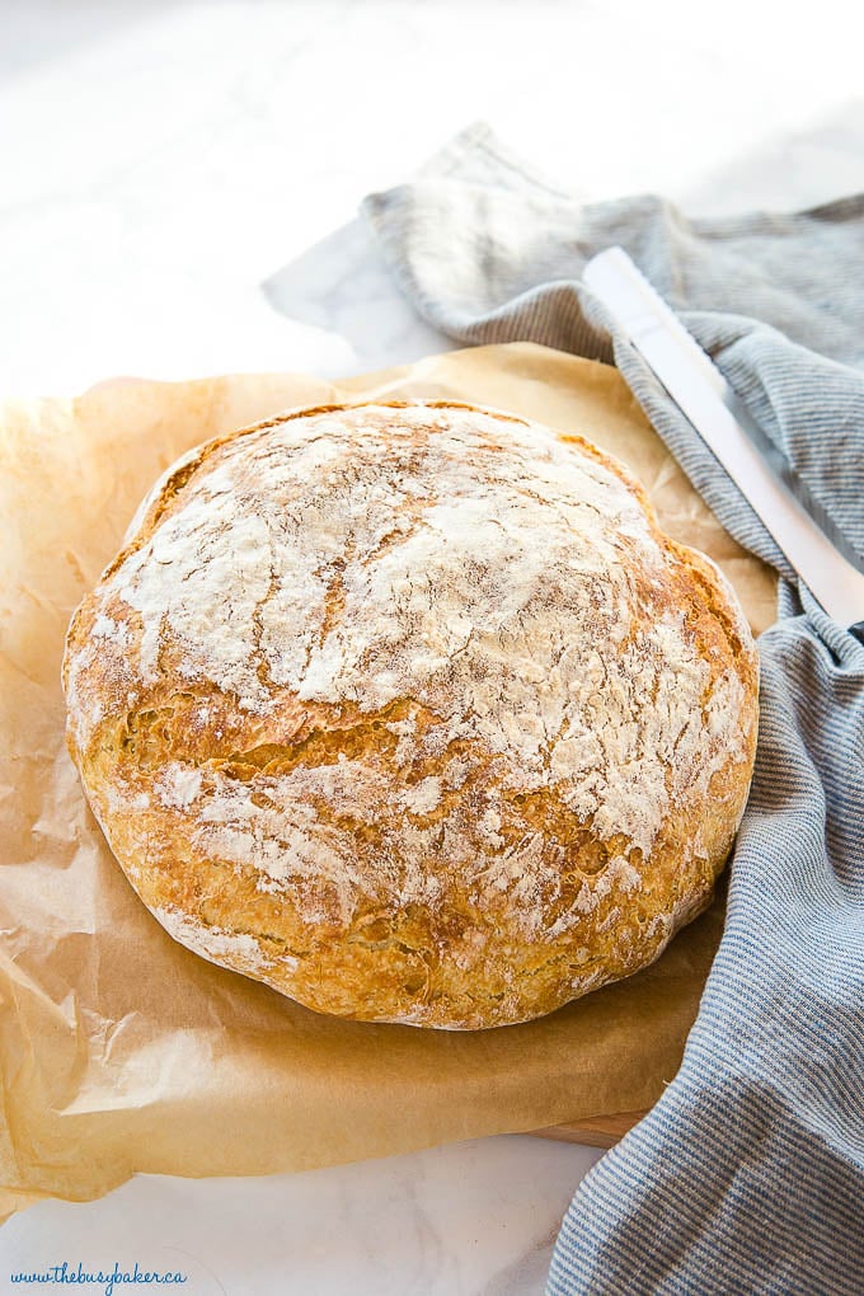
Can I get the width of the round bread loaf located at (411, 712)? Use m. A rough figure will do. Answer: Approximately 0.23 m.
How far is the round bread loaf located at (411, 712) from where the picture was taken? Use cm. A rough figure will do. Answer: 62 cm.
